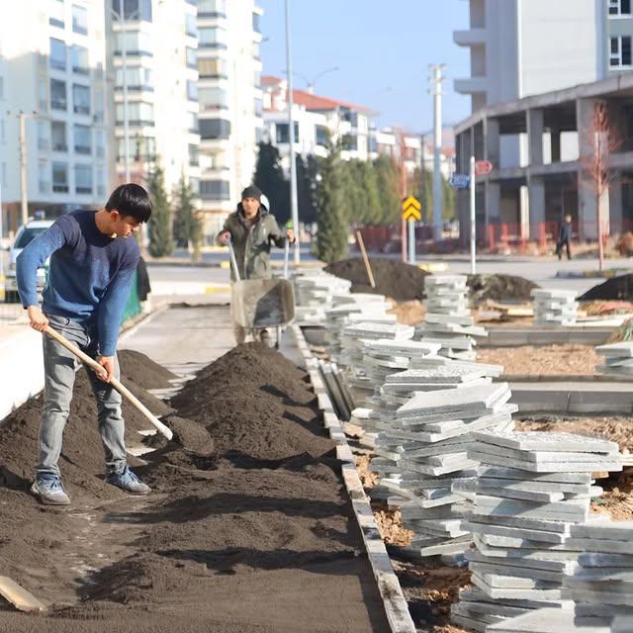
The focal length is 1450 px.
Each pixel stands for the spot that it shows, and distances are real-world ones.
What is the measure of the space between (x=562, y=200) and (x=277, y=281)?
54643 millimetres

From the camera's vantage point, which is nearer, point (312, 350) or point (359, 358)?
point (359, 358)

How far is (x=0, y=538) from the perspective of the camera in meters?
7.43

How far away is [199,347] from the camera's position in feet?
67.8

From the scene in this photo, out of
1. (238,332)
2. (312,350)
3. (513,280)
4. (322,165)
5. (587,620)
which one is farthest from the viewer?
(322,165)

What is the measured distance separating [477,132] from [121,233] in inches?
2549

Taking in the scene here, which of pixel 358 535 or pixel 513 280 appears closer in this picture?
pixel 358 535

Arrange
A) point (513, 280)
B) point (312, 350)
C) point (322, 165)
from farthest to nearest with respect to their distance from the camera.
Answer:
point (322, 165) → point (513, 280) → point (312, 350)

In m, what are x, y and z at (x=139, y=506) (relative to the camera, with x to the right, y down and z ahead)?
(-1.07, 1.16, 8.81)

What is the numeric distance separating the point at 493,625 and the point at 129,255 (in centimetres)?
378

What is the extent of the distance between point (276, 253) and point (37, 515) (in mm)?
58435

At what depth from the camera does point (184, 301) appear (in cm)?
3341

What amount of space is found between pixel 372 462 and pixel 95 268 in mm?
2253

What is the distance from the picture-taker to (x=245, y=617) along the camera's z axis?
598 centimetres

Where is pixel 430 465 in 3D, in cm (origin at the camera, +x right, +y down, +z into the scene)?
(61, 80, 780)

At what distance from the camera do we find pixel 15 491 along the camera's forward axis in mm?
8648

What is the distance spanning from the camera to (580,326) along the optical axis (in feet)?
67.6

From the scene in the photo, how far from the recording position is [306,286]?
23.6m

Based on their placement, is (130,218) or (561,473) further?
(130,218)

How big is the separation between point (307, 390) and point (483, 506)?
7.52 m

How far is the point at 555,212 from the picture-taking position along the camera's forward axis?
70.9 meters

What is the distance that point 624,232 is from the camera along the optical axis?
5662 cm

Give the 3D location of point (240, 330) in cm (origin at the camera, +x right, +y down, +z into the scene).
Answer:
(-86, 16, 1642)
